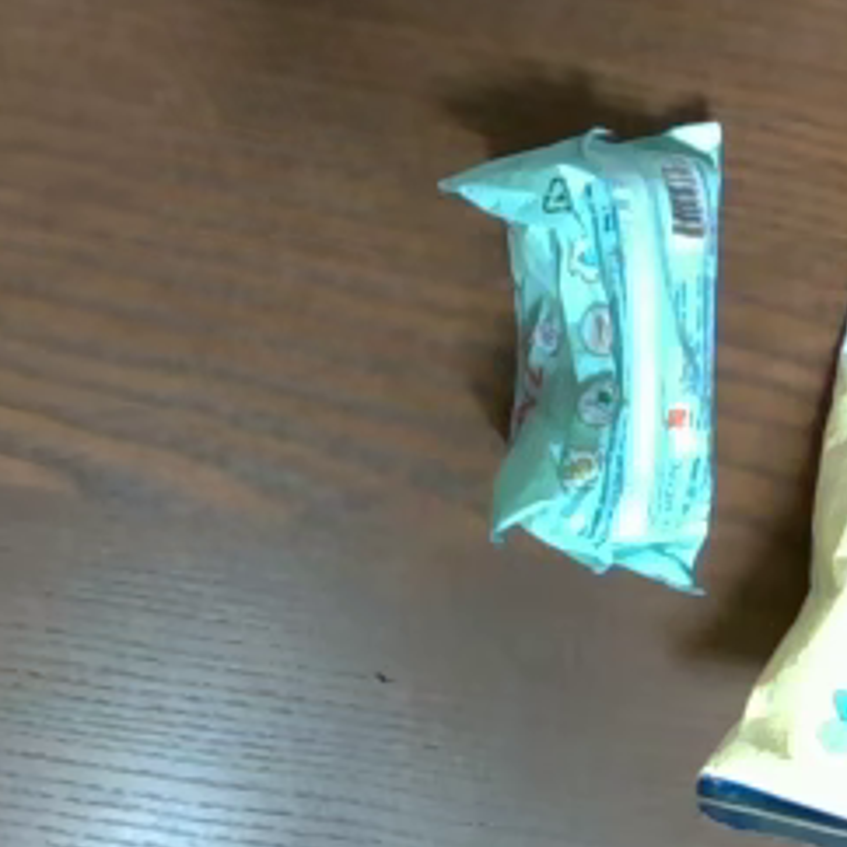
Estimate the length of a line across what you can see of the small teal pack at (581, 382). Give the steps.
Real size ≈ 10.6 cm
Opposite edges: (581, 138), (581, 558)
Size in pixels = 558 − 138 = 420 px
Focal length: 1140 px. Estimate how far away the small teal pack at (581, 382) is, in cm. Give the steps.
Depth = focal length × real size / size in pixels = 1140 × 10.6 / 420 = 28.8 cm
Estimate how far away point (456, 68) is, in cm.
32.4
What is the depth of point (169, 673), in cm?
31.0
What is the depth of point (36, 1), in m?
0.318
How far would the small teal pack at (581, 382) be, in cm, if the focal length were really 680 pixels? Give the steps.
Depth = focal length × real size / size in pixels = 680 × 10.6 / 420 = 17.2 cm
